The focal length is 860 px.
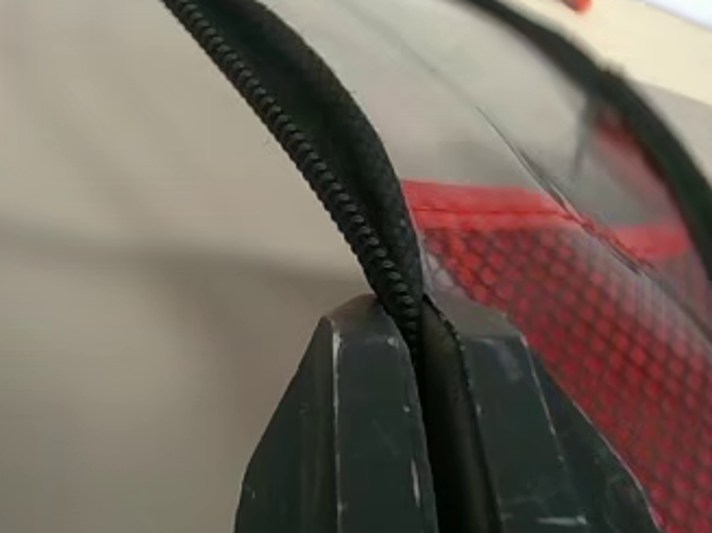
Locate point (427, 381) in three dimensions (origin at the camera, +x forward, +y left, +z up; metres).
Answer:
(0.077, -0.006, -0.010)

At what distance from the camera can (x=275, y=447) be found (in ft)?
0.231

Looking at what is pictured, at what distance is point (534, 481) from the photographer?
2.54 inches

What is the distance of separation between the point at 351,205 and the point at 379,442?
0.031 meters

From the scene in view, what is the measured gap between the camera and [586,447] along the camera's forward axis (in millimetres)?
68

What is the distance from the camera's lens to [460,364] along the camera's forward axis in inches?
2.91

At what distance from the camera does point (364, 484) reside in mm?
63

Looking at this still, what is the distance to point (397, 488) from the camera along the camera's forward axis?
0.063 meters

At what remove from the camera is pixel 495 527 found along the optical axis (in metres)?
0.062

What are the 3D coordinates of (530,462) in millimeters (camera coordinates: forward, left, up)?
(66, -13, -15)

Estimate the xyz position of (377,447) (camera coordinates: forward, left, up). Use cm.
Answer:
(6.6, -0.2, -1.4)

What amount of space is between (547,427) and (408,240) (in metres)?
0.027

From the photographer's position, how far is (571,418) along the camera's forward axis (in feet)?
0.231

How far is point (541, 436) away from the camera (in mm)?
68
